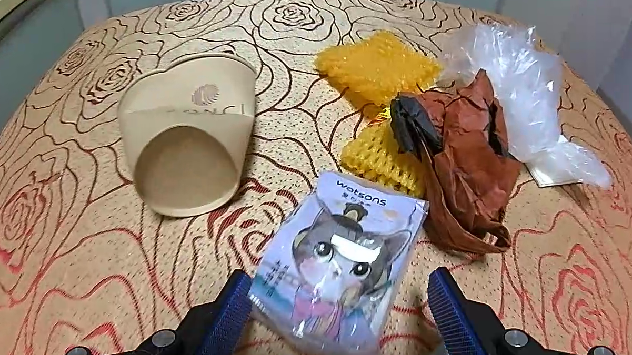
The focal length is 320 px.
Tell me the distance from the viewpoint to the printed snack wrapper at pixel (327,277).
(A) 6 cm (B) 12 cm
B
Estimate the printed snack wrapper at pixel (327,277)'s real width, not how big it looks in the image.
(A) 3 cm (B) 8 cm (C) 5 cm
C
